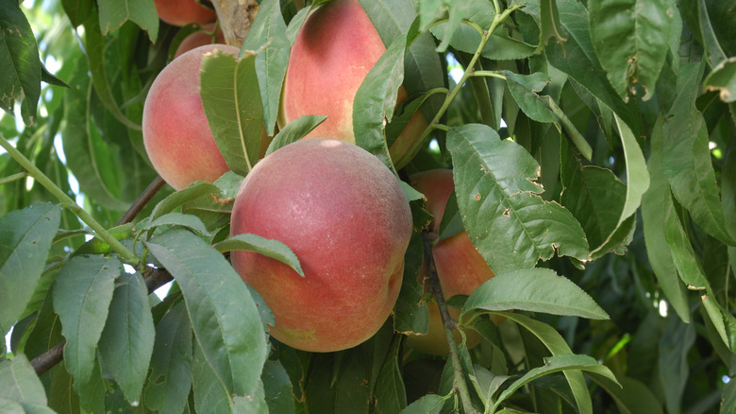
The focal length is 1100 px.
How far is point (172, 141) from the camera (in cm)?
50.7
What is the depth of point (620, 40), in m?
0.362
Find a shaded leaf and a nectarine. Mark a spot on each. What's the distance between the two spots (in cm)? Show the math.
Shaded leaf: at (215, 310), depth ~ 36.8 cm
Nectarine: at (325, 241), depth ~ 41.0 cm
Gap across the image ~ 4.1 cm
Depth gap = 41.0 - 36.8 = 4.2 cm
Straight-line distance = sqrt(gap across the image**2 + depth gap**2) = sqrt(4.1**2 + 4.2**2) = 5.9 cm
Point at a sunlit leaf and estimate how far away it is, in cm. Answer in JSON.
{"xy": [508, 202], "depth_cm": 43.4}
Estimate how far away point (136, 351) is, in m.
0.380
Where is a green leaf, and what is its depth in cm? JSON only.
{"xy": [657, 228], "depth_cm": 43.5}
